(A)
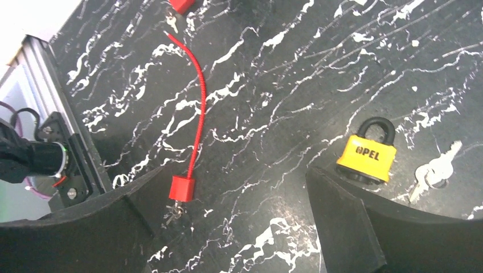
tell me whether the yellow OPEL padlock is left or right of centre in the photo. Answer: right
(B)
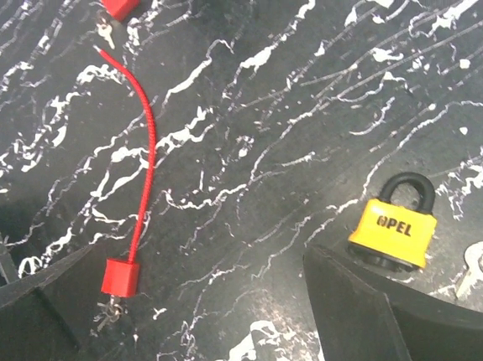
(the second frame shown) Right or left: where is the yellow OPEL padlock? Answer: right
